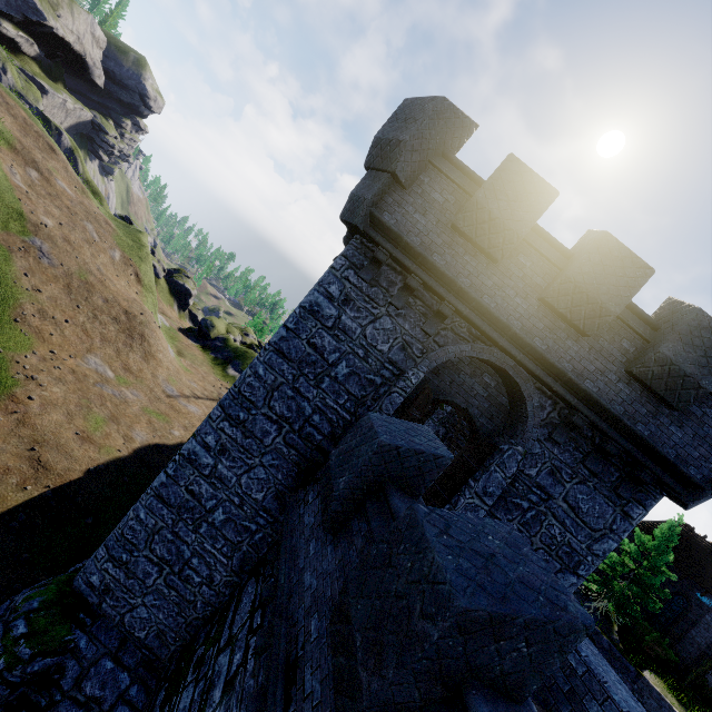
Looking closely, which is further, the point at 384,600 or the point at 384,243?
the point at 384,243

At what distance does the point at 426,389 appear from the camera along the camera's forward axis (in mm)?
9289

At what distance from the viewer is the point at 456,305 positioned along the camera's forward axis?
8227mm

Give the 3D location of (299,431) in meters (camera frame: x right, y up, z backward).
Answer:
(-1.42, -1.89, -8.97)

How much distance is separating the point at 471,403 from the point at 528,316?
115 inches

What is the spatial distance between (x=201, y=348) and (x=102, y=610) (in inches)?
1429

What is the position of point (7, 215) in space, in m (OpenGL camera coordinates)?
(-23.11, 9.33, -23.59)

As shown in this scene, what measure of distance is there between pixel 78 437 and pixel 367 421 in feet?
54.1

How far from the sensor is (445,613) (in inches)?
112

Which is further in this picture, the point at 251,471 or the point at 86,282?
the point at 86,282

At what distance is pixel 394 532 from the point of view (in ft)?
13.0

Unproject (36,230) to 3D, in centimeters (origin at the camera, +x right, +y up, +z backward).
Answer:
(-2239, 876, -2492)

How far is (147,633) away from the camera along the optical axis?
30.9 ft

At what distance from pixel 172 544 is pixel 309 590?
5.67 metres

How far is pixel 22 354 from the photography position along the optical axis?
60.4ft

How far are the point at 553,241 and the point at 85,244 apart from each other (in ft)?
113

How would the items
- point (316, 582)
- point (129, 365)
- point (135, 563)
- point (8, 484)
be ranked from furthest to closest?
point (129, 365)
point (8, 484)
point (135, 563)
point (316, 582)

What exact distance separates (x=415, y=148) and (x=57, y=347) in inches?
905

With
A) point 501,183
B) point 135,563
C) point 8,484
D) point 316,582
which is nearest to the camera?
point 316,582

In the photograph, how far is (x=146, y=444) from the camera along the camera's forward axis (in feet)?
63.1

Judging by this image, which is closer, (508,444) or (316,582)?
(316,582)

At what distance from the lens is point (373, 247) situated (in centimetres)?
870

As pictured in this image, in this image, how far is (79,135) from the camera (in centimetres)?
7094
